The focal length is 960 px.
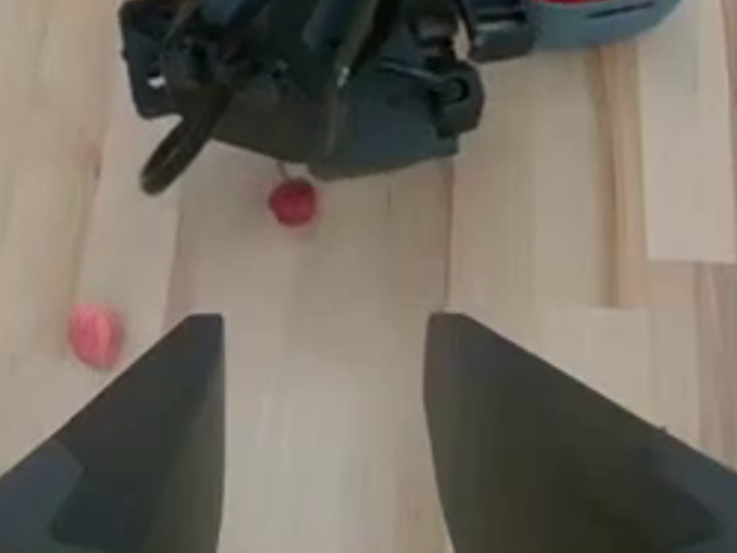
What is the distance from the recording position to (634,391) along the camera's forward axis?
0.465 meters

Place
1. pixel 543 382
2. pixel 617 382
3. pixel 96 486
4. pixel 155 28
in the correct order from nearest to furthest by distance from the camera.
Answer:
pixel 96 486 → pixel 543 382 → pixel 155 28 → pixel 617 382

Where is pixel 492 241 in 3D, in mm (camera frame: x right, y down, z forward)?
(60, -19, 485)

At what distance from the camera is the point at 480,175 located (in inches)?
19.51

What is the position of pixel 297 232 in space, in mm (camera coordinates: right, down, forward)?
(-37, -23, 487)

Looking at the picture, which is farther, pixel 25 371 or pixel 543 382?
pixel 25 371

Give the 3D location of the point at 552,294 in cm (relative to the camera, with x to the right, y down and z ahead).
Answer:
(8.6, 0.7, 47.8)

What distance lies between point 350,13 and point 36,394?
27.3 centimetres

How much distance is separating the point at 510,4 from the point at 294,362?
0.640 feet

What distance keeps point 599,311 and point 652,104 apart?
0.378 ft

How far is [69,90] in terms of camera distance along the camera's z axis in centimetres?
51.1

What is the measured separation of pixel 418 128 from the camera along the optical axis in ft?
1.226

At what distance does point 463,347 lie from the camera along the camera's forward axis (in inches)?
3.89

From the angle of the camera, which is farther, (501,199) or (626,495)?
(501,199)

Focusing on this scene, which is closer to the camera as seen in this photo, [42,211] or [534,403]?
[534,403]

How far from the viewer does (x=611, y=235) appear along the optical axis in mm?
486

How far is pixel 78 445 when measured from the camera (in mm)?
72

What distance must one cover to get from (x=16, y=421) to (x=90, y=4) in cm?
23.9

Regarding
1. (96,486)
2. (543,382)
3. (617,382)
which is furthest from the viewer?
(617,382)

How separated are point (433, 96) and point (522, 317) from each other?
14.4 cm

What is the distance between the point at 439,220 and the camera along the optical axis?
0.488 metres

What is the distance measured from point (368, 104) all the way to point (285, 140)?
0.062 metres

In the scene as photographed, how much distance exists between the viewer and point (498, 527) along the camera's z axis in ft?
0.290
